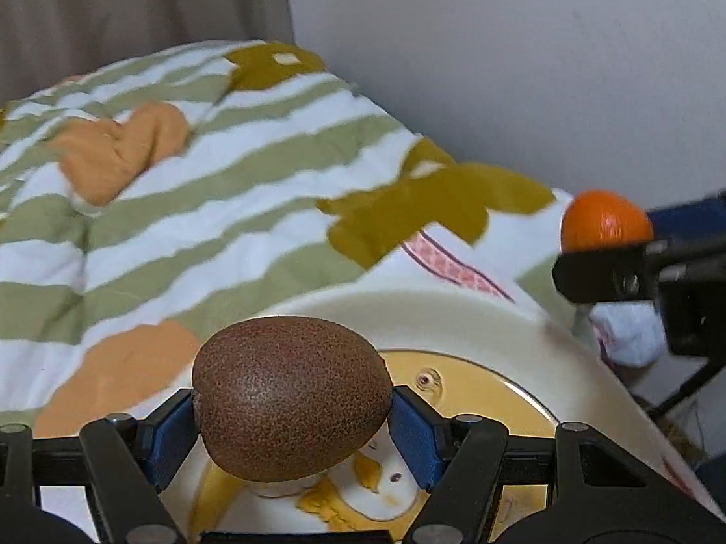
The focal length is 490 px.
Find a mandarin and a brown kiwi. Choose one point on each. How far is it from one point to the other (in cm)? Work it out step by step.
Mandarin: pixel (604, 221), depth ≈ 13.8 cm
Brown kiwi: pixel (291, 407), depth ≈ 12.5 cm
Difference across the image ≈ 11.8 cm
Depth difference = 13.8 − 12.5 = 1.3 cm
Distance = √(difference across the image² + depth difference²) = √(11.8² + 1.3²) = 11.9 cm
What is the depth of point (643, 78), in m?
0.44
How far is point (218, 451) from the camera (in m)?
0.13
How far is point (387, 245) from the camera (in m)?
0.42
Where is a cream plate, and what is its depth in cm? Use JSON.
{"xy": [458, 309], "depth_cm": 20.3}
